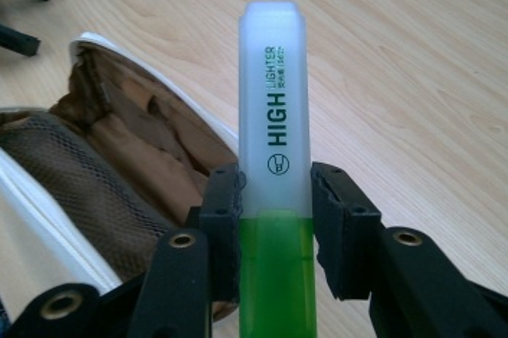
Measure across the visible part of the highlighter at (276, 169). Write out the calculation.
Physical size ≈ 2.1 cm
Edge pixels: (241, 169), (308, 169)
Apparent size = 308 − 241 = 67 px
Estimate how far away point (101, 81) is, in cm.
25.8
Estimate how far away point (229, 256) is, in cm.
7.2
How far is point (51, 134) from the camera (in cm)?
22.4
